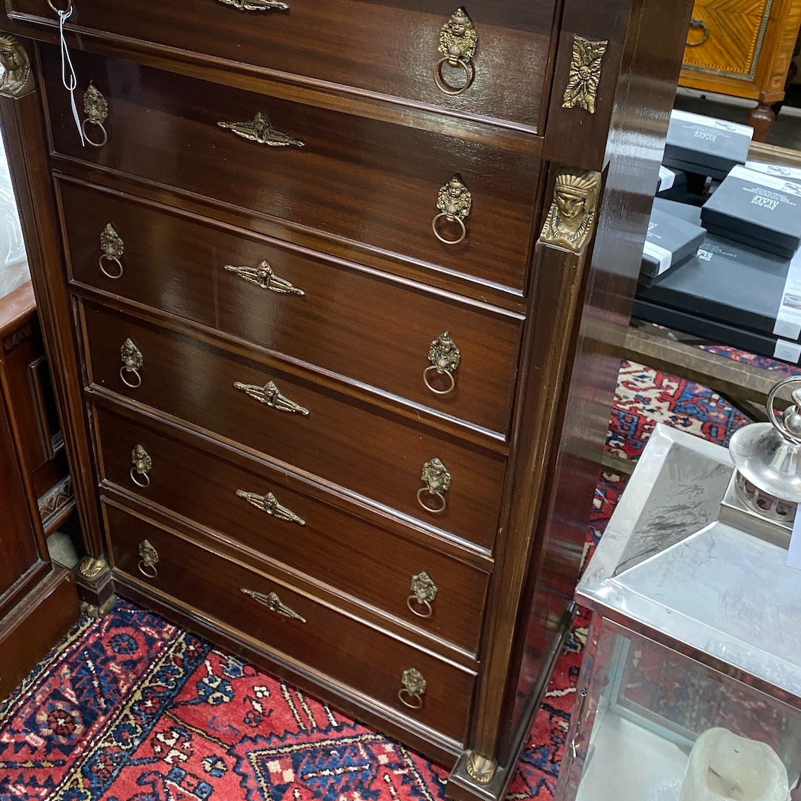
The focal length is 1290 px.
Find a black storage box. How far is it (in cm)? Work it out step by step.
Position in the image: (706, 144)
Edges: (667, 140), (747, 148)
Size in the image = √((747 - 667)² + (148 - 140)²) = 80 px
True size ≈ 15.1 cm
Distance from the camera = focal length · true size / size in the image = 1290 · 15.1 / 80 = 243.5 cm
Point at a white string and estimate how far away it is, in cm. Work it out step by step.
Position in the image: (72, 74)
Edges: (60, 9), (83, 148)
Size in the image = √((83 - 60)² + (148 - 9)²) = 141 px
True size ≈ 18.1 cm
Distance from the camera = focal length · true size / size in the image = 1290 · 18.1 / 141 = 165.6 cm
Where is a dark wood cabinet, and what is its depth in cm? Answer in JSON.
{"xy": [340, 262], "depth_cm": 156.1}
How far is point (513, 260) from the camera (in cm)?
143.6
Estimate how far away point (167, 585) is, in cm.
208.1
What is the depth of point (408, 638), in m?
1.772
